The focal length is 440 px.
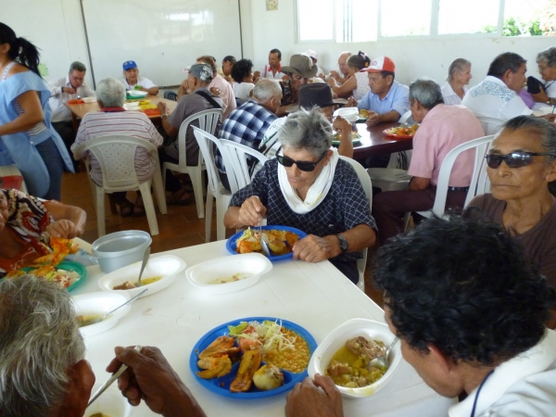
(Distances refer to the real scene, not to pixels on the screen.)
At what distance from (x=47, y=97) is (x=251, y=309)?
7.65 feet

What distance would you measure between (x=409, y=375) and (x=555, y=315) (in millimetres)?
683

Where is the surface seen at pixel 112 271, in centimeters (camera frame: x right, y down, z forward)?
(-61, 23, 164)

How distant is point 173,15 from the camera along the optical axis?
8.26 meters

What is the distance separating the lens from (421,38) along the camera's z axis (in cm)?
572

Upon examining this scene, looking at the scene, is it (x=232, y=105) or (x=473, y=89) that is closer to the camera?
(x=473, y=89)

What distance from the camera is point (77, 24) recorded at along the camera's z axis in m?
7.53

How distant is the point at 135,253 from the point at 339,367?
0.88 metres

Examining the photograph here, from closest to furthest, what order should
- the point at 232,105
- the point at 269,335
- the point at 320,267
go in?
the point at 269,335
the point at 320,267
the point at 232,105

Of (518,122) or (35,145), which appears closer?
(518,122)

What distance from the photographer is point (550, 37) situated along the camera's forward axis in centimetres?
438

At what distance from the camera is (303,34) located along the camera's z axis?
26.4ft

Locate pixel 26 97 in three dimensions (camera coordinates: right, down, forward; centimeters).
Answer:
(-154, -68, 273)

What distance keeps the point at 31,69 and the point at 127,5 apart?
578 centimetres

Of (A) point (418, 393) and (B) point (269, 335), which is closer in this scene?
(A) point (418, 393)

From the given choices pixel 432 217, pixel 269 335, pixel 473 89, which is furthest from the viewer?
pixel 473 89

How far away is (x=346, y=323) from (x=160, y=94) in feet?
26.6

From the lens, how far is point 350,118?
3.97 m

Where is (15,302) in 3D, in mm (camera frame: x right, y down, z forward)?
(-447, 160, 757)

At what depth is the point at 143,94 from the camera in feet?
20.6

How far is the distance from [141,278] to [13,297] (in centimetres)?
83

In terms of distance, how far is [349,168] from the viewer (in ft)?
6.87

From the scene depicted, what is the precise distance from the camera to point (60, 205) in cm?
200
